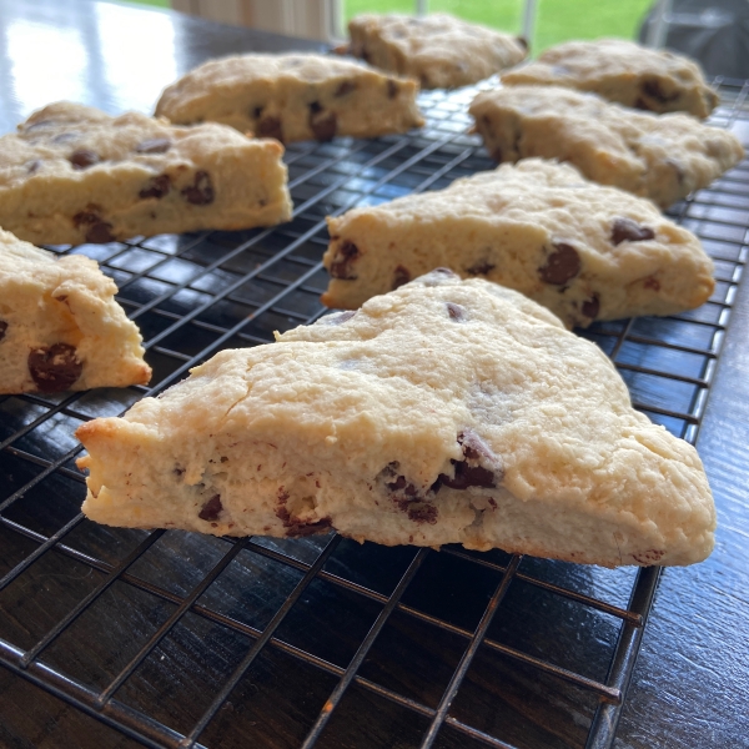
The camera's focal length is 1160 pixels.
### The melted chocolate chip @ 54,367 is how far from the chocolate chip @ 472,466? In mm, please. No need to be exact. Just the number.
101

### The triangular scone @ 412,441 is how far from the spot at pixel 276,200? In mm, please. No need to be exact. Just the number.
150

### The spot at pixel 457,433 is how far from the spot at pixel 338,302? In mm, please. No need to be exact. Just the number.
93

